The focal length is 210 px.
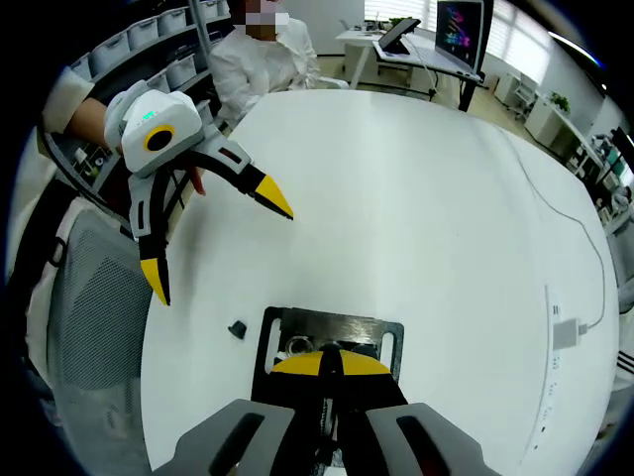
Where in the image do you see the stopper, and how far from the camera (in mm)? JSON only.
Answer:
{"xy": [236, 328], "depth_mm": 184}

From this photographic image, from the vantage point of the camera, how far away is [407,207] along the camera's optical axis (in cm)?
24.5

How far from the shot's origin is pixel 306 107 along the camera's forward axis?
0.366m

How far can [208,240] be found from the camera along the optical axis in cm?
24.1

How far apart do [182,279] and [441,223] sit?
33.4 centimetres

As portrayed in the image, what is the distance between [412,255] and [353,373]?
16.8 centimetres

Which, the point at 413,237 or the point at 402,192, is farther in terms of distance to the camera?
the point at 402,192

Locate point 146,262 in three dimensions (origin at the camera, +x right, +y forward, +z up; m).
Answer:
(-0.166, 0.140, -0.010)

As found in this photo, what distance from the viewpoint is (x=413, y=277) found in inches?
8.22

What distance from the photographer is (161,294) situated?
0.486 feet

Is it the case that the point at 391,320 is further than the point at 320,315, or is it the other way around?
the point at 391,320

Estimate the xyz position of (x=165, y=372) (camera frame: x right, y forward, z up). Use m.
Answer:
(-0.199, 0.170, -0.149)

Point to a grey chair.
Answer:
(94, 306)

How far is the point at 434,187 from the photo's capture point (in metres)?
0.258

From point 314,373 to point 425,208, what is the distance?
0.774 ft

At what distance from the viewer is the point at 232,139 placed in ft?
1.100

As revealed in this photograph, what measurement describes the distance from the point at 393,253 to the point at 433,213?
82 millimetres

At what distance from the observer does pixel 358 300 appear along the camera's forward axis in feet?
0.664

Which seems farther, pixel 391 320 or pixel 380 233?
pixel 380 233
